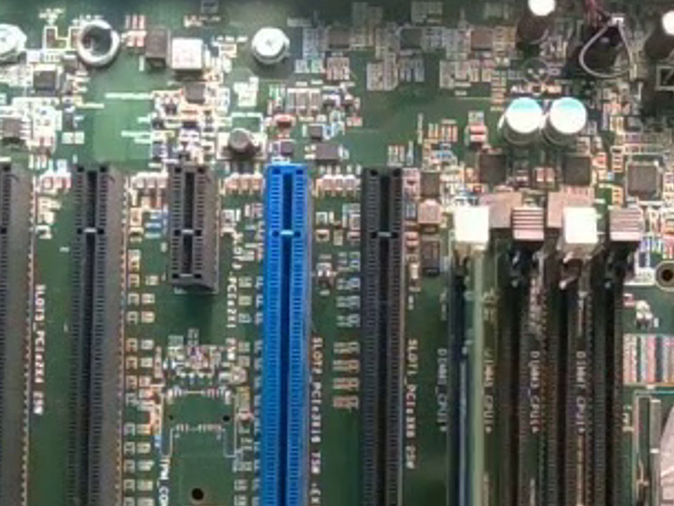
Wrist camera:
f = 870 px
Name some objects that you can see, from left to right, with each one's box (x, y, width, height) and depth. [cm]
1. cylindrical capacitor: [499, 97, 47, 49], 18.6 cm
2. cylindrical capacitor: [544, 97, 44, 49], 18.6 cm

